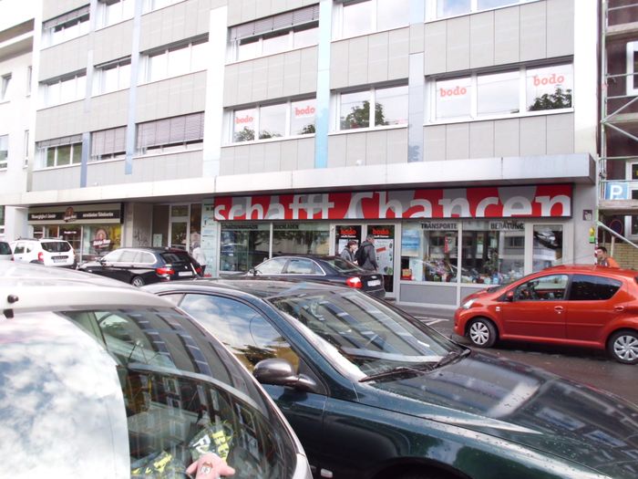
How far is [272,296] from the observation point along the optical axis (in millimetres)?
3148

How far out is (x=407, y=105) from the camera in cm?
1388

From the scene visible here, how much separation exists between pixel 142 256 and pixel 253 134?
596 centimetres

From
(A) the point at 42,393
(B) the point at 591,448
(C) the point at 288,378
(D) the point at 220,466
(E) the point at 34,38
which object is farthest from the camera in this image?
(E) the point at 34,38

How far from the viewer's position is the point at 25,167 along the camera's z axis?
25.5m

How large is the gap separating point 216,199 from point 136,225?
16.7 ft

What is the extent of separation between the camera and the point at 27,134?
1026 inches

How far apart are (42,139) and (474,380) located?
87.0 ft

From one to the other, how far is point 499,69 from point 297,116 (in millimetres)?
6457

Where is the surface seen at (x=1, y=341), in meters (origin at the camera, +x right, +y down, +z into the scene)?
(-0.84, 0.27, 1.27)

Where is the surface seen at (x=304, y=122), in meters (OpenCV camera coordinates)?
(-0.47, -3.88, 15.88)

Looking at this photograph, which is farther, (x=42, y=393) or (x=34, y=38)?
(x=34, y=38)

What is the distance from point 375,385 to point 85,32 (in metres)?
25.5

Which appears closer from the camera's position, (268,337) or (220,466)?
(220,466)

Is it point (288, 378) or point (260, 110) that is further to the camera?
point (260, 110)

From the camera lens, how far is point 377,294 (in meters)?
10.5

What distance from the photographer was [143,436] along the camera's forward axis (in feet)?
4.82

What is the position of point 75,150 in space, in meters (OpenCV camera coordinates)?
(-11.65, -4.27, 22.78)

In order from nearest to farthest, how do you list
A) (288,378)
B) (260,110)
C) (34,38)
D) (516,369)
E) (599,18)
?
(288,378), (516,369), (599,18), (260,110), (34,38)

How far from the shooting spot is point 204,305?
333 cm

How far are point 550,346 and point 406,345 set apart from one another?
20.9 ft

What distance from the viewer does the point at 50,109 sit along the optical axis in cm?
2384

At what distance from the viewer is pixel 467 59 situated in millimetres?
13055
